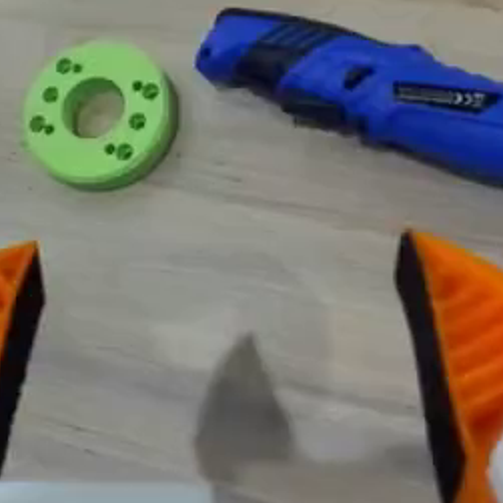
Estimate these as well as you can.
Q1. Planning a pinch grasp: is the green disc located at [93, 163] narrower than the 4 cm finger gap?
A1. Nope.

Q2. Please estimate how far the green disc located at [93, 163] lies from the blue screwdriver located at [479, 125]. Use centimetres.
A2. About 20.2 cm.

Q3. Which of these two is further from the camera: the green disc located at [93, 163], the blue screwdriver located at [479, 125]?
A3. The green disc.

